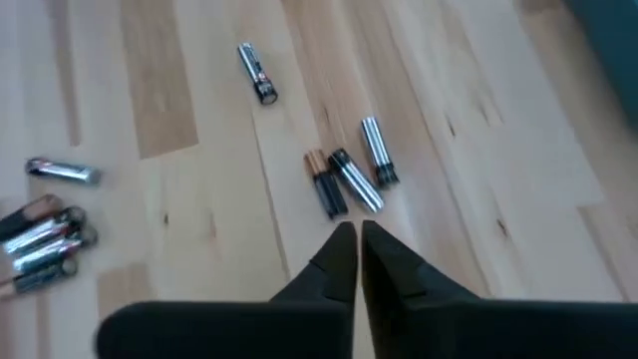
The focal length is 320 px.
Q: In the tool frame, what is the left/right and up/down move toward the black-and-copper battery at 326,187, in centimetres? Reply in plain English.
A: It's 0.9cm left and 2.5cm down in the gripper's frame.
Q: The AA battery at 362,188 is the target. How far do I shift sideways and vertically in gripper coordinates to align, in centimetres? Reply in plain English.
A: The sideways and vertical offset from the gripper's axis to the AA battery at 362,188 is 1.5cm right and 2.5cm down.
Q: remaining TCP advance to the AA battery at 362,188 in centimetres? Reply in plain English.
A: Around 10.6cm to go.
